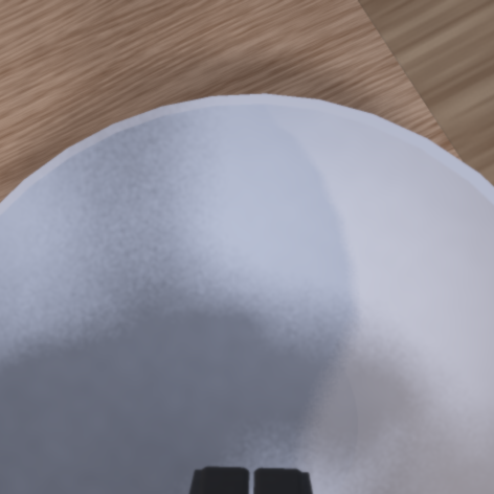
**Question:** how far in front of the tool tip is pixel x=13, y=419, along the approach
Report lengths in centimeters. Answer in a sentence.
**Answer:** To be level with pixel x=13, y=419, the gripper must still advance 3.3 cm.

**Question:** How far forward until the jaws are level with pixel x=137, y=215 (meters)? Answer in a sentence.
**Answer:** The approach depth from the fingertips to pixel x=137, y=215 is about 0.073 m.

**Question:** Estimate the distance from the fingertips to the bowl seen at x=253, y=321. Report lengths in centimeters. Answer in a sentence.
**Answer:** Measured at the fingertips, my distance to the bowl seen at x=253, y=321 is 6.0 cm.

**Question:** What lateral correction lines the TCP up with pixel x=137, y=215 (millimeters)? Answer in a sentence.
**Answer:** Laterally, pixel x=137, y=215 lies away from the gripper tips by 36 mm left.

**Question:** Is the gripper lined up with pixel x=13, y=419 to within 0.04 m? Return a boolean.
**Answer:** False

